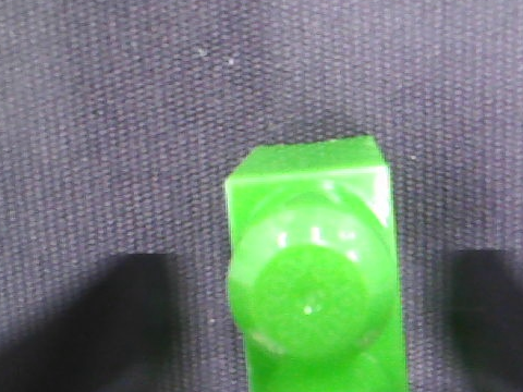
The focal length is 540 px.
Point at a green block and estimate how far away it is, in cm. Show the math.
Location: (313, 280)
Edge pixels: (228, 290), (398, 276)
Size in the image = sqrt((398 - 228)^2 + (290 - 276)^2) = 171 px
Physical size: about 2.7 cm
Depth = focal length * physical size / size in the image = 540 * 2.7 / 171 = 8.5 cm
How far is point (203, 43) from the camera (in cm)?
12.3
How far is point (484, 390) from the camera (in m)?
0.074
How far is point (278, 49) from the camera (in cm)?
12.0
